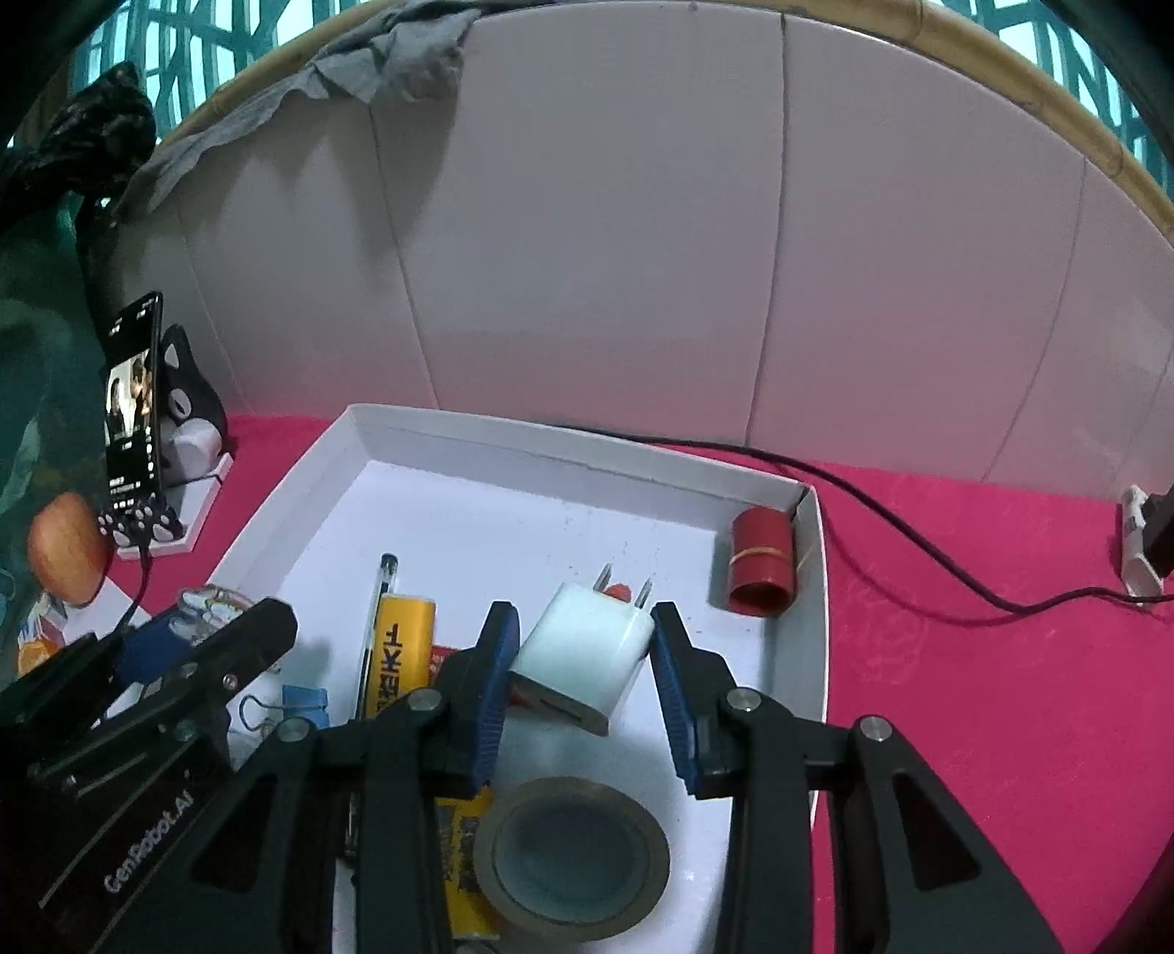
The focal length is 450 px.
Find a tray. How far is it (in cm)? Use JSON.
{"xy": [573, 442], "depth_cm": 21.2}
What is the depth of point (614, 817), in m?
0.10
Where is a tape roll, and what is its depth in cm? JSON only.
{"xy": [571, 859], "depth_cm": 8.9}
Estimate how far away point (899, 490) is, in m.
0.23
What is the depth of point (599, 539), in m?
0.22
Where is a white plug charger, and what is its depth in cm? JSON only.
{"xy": [587, 664], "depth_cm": 9.6}
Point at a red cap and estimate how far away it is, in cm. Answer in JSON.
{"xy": [761, 569], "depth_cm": 17.1}
